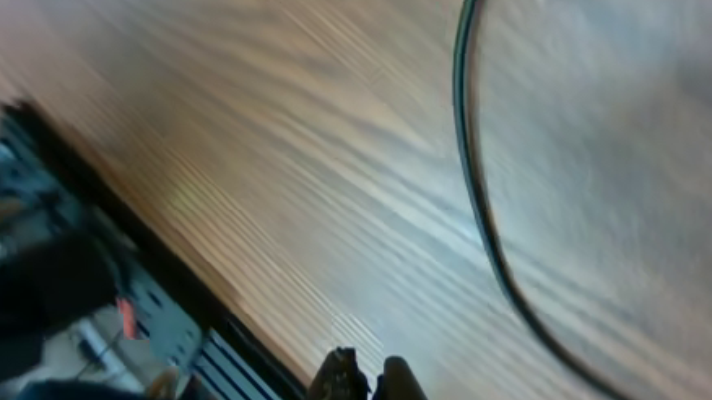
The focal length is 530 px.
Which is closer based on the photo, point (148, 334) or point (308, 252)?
point (308, 252)

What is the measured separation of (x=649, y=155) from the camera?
0.192m

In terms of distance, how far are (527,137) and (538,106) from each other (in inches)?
0.55

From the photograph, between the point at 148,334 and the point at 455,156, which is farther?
the point at 148,334

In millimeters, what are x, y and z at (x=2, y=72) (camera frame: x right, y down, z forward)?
(-293, -106, 445)

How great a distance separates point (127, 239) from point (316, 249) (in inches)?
6.09

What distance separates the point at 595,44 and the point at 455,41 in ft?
0.184

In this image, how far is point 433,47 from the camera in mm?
226

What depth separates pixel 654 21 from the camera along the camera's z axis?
177 mm

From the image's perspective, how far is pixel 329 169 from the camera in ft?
0.931

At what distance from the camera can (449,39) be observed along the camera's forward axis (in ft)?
0.725

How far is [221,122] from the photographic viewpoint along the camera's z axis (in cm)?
31.8

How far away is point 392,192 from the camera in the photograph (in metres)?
0.265

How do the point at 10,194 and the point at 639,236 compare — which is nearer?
the point at 639,236

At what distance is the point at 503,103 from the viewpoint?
217mm

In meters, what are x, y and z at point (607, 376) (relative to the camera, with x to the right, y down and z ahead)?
(0.113, 0.079, 0.234)

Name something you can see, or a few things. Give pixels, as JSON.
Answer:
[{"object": "cable", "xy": [478, 205]}]

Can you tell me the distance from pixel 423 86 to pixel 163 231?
0.798 ft
